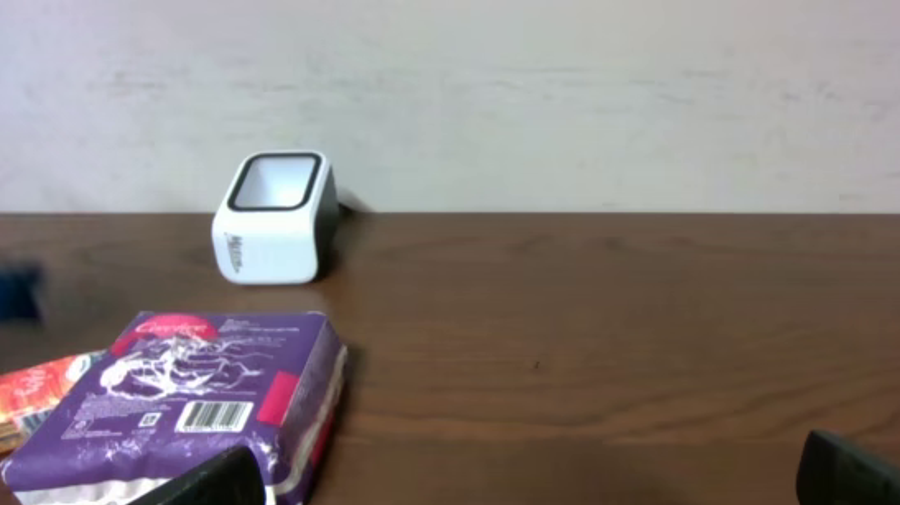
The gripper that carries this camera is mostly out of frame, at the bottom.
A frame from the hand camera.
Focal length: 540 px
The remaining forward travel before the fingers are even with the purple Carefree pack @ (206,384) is 0.156 metres.
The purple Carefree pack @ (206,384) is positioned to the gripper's left.
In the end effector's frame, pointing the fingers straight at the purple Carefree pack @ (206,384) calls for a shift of 0.162 metres to the left and 0.084 metres down.
